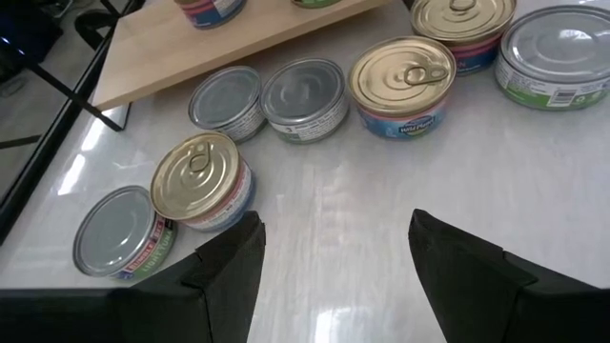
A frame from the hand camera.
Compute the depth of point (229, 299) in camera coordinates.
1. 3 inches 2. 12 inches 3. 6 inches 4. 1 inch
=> 1.
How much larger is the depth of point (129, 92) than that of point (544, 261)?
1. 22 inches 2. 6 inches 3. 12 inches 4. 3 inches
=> 2.
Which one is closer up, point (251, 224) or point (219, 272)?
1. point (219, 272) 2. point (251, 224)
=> 1.
